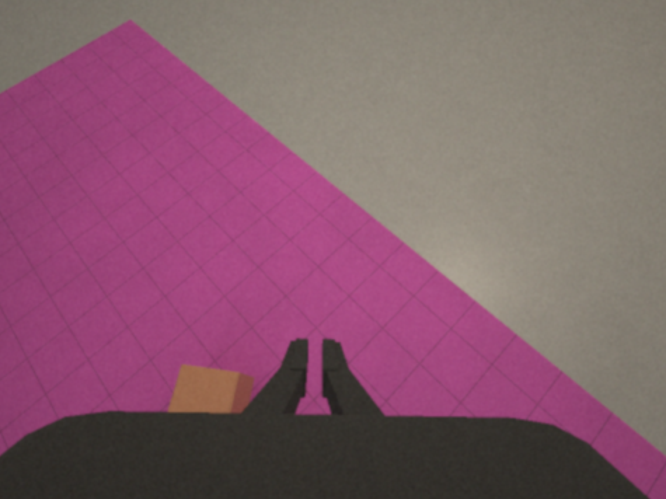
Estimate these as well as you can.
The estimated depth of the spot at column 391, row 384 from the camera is 22 centimeters.
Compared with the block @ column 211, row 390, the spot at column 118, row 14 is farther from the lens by 153 centimeters.
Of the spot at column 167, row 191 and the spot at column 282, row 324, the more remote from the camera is the spot at column 167, row 191.
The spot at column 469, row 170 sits 121 centimeters from the camera.
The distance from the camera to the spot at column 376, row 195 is 119 centimeters.
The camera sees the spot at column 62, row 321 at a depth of 25 centimeters.
